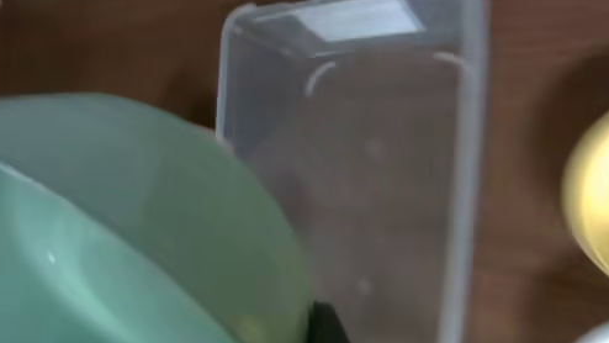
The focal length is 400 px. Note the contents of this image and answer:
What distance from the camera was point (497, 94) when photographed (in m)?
0.29

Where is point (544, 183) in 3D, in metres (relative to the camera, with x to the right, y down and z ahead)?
(0.162, 0.008, 0.274)

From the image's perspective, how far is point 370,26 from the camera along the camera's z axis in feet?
0.99

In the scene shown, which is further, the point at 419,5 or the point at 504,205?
the point at 504,205

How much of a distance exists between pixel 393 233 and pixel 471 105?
0.12 metres

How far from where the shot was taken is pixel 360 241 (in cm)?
34.7

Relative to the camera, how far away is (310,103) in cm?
37.2

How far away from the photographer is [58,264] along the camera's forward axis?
0.12m

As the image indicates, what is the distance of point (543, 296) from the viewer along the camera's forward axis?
274 millimetres

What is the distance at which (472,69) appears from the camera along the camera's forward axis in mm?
298

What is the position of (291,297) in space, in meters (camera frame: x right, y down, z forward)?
(-0.003, 0.025, 0.077)

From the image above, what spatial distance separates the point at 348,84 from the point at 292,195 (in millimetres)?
115

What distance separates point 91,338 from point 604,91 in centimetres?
30.8

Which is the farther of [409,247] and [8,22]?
[8,22]

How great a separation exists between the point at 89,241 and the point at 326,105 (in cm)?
26.8

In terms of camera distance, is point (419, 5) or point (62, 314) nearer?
point (62, 314)

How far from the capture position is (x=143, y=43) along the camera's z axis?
1.667ft
